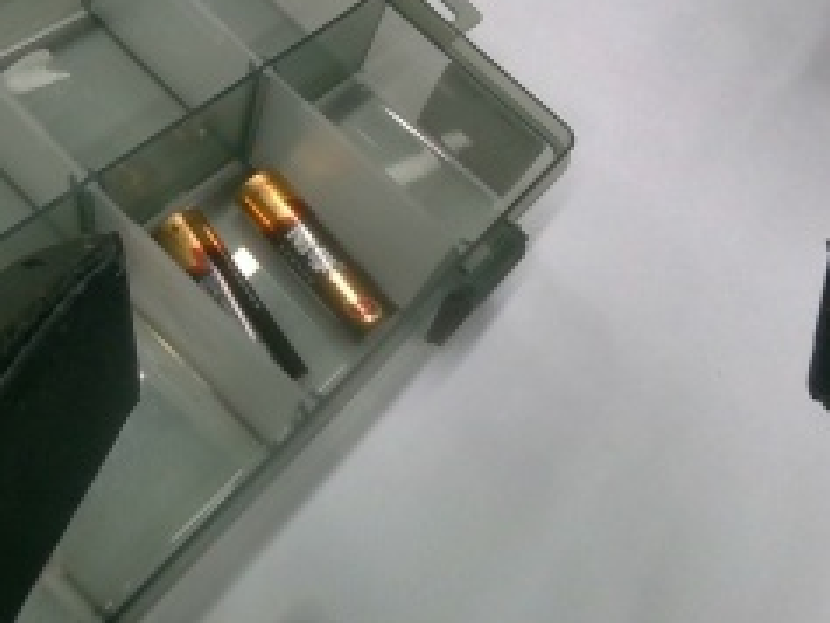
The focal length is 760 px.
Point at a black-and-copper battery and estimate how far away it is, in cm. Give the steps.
Pixel: (183, 236)
Edge pixels: (170, 219), (297, 350)
Size in pixels = √((297 − 170)² + (350 − 219)²) = 182 px
Actual size ≈ 4.4 cm
Depth = focal length × actual size ÷ size in pixels = 760 × 4.4 ÷ 182 = 18.4 cm
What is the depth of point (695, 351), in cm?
22.5
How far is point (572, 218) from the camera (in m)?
0.234
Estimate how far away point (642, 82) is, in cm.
27.3
